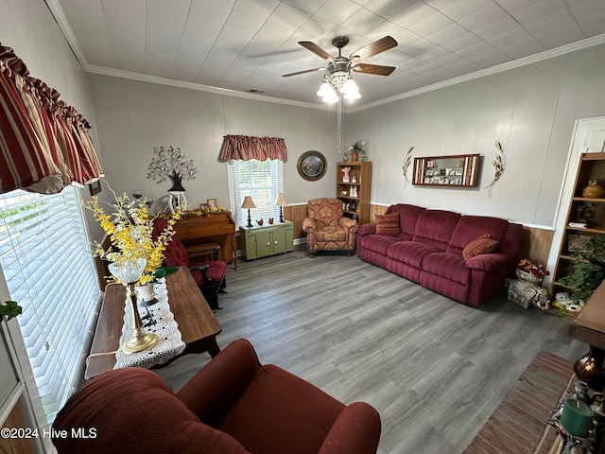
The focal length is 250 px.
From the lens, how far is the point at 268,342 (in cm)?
225

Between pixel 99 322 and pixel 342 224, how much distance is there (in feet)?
12.7

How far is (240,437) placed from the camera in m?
1.04

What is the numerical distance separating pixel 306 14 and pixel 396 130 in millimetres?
2842

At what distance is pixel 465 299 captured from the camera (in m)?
2.79

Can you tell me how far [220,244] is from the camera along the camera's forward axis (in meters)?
3.95

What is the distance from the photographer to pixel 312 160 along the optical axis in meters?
4.93

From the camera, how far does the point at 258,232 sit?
4211mm

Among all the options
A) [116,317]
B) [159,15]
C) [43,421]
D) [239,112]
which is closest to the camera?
[43,421]

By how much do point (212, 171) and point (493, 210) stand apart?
4122 millimetres

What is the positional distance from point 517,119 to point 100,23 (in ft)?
14.4

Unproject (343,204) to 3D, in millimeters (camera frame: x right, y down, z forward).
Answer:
(873, -472, 5215)

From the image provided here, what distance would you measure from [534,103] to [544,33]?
0.78 metres

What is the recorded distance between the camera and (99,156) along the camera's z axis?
319cm

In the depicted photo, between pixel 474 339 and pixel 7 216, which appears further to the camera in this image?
pixel 474 339

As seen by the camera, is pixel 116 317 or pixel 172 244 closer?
pixel 116 317

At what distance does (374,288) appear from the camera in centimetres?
324

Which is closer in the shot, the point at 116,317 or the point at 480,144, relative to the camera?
the point at 116,317

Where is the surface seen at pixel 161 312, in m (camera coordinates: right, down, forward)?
(-0.88, 0.54, 1.54)

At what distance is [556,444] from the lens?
131cm

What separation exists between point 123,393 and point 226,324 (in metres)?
2.03

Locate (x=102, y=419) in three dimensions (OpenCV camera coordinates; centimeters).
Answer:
(-45, 43, 55)

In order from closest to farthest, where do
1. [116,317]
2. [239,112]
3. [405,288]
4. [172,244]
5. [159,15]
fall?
[116,317], [159,15], [172,244], [405,288], [239,112]
